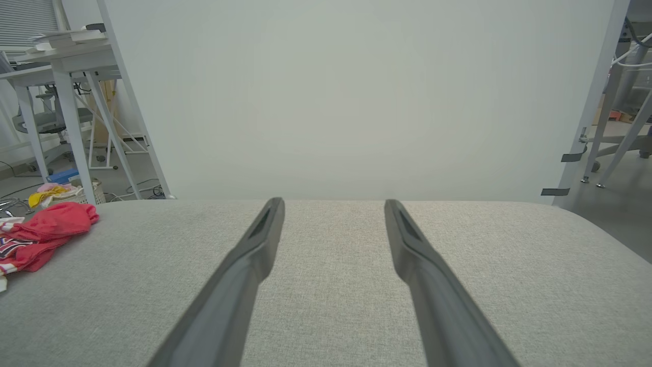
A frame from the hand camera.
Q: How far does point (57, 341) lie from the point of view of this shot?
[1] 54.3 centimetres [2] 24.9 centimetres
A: 2
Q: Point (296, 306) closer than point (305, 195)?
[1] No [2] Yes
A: 2
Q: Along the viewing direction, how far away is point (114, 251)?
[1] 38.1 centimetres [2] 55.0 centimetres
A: 1
